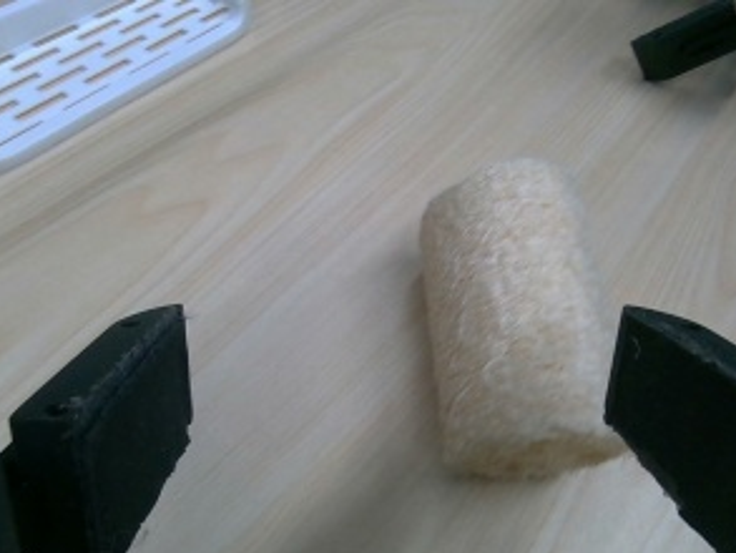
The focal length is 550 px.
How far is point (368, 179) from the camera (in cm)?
21.2
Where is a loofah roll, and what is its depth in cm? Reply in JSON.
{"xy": [508, 312], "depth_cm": 13.3}
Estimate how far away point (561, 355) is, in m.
0.12
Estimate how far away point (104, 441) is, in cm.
6.7
